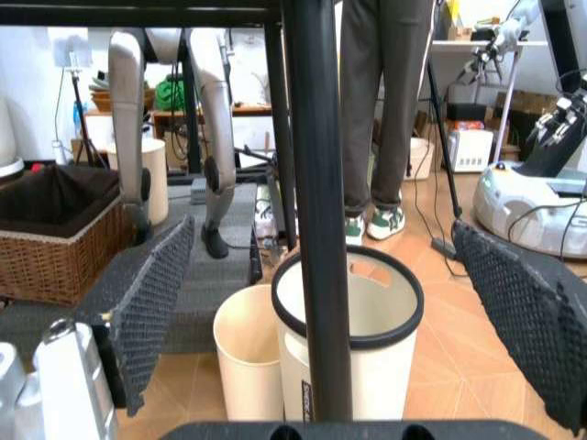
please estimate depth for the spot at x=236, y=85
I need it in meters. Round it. 2.35 meters
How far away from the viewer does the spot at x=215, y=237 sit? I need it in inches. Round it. 47 inches
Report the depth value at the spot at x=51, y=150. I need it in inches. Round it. 94 inches
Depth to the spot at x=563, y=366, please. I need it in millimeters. 80 millimeters
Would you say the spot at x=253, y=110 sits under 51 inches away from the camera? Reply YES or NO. NO
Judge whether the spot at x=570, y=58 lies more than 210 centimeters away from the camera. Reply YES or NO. NO
